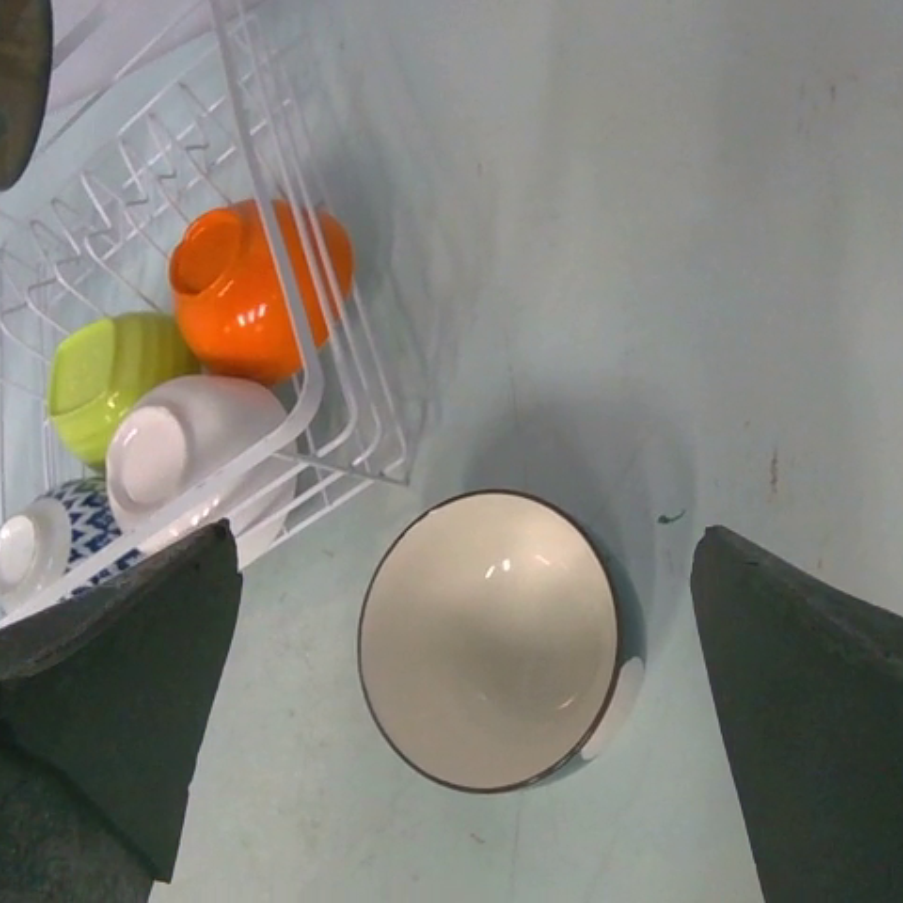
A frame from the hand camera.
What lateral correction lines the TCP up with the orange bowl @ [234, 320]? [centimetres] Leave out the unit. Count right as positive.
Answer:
-12.4
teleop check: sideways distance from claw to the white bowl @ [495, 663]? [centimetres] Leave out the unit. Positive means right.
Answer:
1.2
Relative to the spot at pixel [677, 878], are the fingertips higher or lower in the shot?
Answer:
higher
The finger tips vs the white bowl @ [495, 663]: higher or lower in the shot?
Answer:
higher
